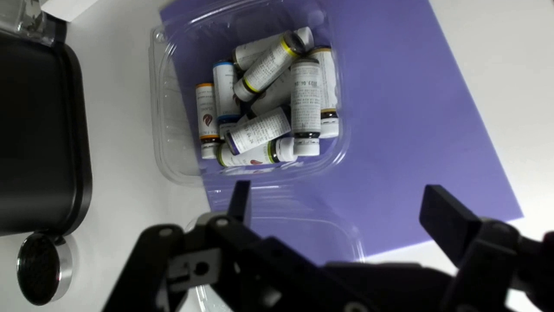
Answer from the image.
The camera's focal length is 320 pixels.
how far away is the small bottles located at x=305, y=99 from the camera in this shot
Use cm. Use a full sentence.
The small bottles located at x=305, y=99 are at a depth of 25.5 centimetres.
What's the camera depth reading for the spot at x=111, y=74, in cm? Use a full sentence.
The camera sees the spot at x=111, y=74 at a depth of 41.8 centimetres.
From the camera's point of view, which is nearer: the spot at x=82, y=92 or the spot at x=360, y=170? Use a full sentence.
Between the spot at x=82, y=92 and the spot at x=360, y=170, the lens is nearest to the spot at x=360, y=170.
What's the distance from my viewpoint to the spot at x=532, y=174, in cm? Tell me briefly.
The depth of the spot at x=532, y=174 is 22.8 centimetres.
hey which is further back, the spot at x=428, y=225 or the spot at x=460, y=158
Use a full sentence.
From the camera's viewpoint, the farther of the spot at x=428, y=225 and the spot at x=460, y=158 is the spot at x=460, y=158.
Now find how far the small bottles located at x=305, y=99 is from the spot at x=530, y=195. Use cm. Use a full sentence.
The distance separating the spot at x=530, y=195 and the small bottles located at x=305, y=99 is roughly 17.7 centimetres.
